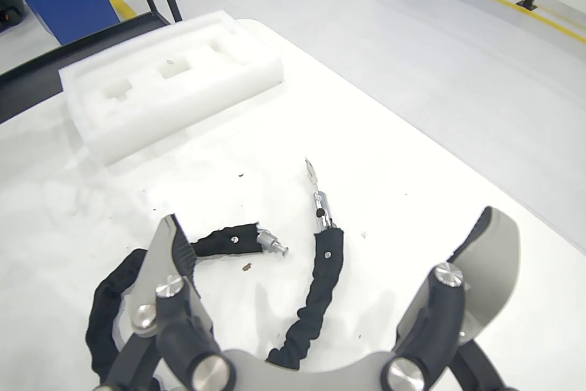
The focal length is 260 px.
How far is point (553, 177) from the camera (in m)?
1.065
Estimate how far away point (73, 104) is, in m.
0.349
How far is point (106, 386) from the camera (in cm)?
6.7
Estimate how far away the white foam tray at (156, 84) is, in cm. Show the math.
Real size: about 29.7 cm
Edge pixels: (74, 121), (254, 36)
Size in the image = sqrt((254 - 74)^2 + (121 - 36)^2) = 199 px
Distance = focal length * real size / size in the image = 260 * 29.7 / 199 = 38.8 cm
